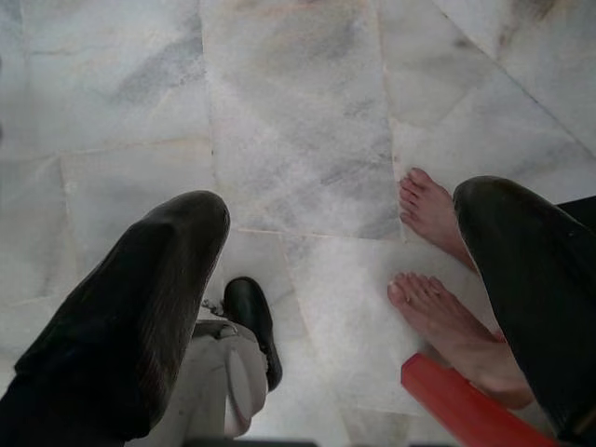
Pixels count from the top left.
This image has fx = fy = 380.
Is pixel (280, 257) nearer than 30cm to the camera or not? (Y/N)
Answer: N
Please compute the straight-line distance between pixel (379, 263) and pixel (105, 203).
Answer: 49.2cm
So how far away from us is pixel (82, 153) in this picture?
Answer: 66.6cm
